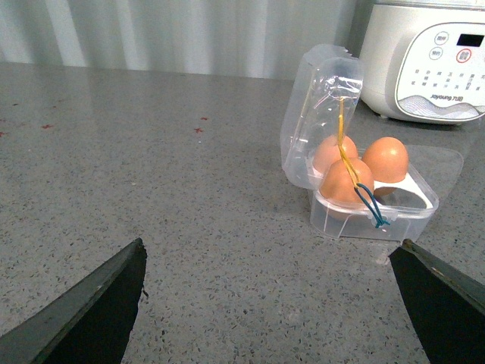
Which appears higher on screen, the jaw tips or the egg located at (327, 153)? the egg located at (327, 153)
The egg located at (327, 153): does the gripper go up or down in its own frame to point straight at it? down
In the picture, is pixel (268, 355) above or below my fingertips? below
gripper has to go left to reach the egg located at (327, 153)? no
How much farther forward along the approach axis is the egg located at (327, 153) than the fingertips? 16.8 cm
